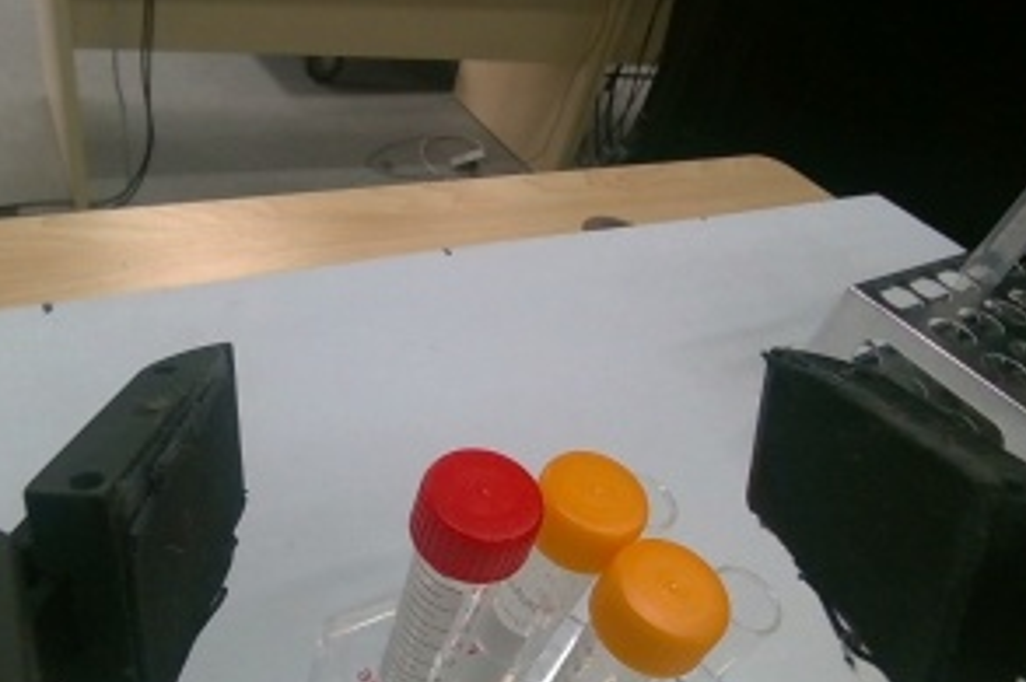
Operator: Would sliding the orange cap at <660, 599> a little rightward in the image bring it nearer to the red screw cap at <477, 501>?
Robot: No
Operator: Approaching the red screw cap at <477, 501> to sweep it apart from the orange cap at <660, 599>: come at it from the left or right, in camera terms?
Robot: Right
